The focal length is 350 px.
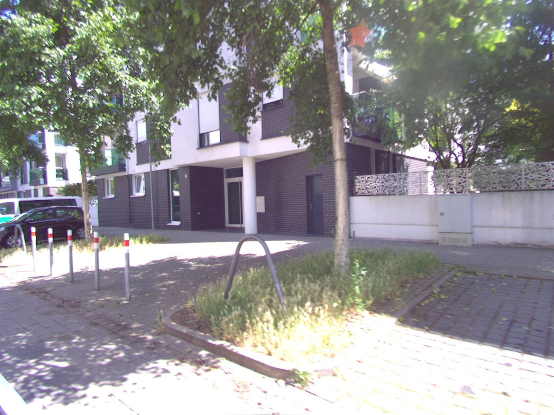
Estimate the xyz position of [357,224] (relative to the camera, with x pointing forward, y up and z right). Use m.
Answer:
(10.96, -0.53, 2.52)

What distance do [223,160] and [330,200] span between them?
5665mm

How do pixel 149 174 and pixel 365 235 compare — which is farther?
pixel 149 174

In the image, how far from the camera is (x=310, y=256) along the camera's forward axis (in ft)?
23.8

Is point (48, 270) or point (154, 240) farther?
point (154, 240)

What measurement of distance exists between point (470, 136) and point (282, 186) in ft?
24.5

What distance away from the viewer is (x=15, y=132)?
409 inches

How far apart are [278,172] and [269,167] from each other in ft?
2.51

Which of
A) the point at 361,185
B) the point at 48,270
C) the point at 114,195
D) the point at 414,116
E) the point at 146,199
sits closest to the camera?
the point at 414,116

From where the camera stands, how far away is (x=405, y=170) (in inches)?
396

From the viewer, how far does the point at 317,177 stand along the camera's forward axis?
12246 mm

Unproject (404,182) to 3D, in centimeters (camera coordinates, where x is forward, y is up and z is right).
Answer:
(1012, 72, 368)

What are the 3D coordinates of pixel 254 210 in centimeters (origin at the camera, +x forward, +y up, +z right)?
(1386, -12, -92)

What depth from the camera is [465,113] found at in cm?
599

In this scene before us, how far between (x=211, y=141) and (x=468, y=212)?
1008 centimetres

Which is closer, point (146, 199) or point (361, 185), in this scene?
point (361, 185)

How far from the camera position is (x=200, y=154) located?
14624mm

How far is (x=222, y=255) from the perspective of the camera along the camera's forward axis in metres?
8.61

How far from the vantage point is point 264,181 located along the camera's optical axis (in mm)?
15224

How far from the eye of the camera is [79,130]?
9996 mm

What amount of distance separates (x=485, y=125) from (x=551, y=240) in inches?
120

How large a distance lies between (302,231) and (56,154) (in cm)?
2796

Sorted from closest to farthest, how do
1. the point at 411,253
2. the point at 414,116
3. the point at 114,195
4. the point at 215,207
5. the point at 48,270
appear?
the point at 414,116 < the point at 411,253 < the point at 48,270 < the point at 215,207 < the point at 114,195
